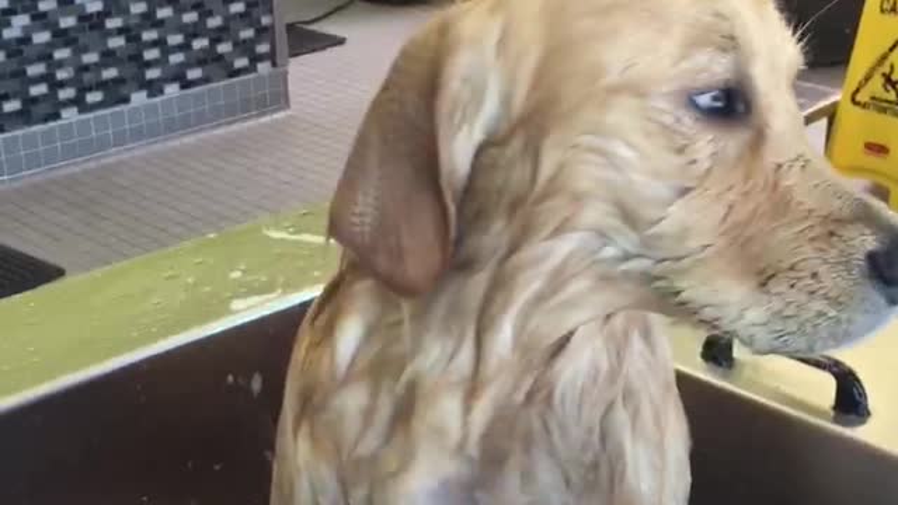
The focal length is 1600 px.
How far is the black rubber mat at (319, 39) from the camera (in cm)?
220.0
